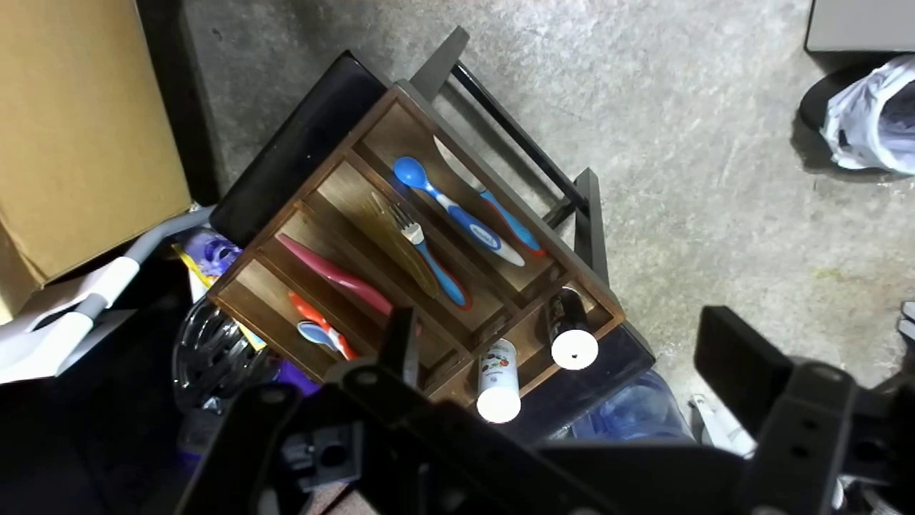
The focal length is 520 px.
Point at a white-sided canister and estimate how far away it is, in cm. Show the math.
Pixel: (497, 380)
Opposite edges: (478, 380), (518, 380)
Size in pixels = 518 - 478 = 40 px
True size ≈ 3.9 cm
Depth = focal length × true size / size in pixels = 520 × 3.9 / 40 = 50.7 cm
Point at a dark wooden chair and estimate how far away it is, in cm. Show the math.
Pixel: (297, 151)
Opposite edges: (274, 133), (315, 170)
Size in pixels = √((315 - 274)² + (170 - 133)²) = 55 px
True size ≈ 5.0 cm
Depth = focal length × true size / size in pixels = 520 × 5.0 / 55 = 47.3 cm
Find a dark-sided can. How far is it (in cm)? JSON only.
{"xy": [569, 330], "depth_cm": 46.8}
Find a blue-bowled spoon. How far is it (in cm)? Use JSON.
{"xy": [482, 234], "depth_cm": 49.9}
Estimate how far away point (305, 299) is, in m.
0.532
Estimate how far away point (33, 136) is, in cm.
54.1
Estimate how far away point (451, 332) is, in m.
0.540
